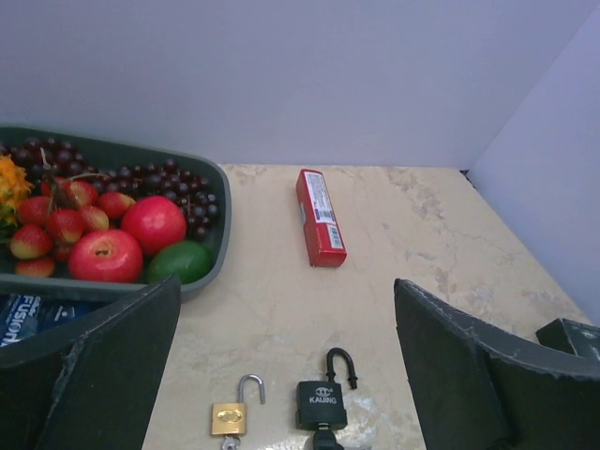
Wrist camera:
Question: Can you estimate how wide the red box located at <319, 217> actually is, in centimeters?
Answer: 5.3 centimeters

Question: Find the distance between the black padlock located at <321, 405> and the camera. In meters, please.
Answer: 0.411 meters

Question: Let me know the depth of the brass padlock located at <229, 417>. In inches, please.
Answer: 15.4 inches

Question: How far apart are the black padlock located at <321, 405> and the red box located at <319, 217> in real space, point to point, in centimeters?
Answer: 28.3 centimeters

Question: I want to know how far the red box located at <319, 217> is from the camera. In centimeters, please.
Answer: 59.2 centimeters

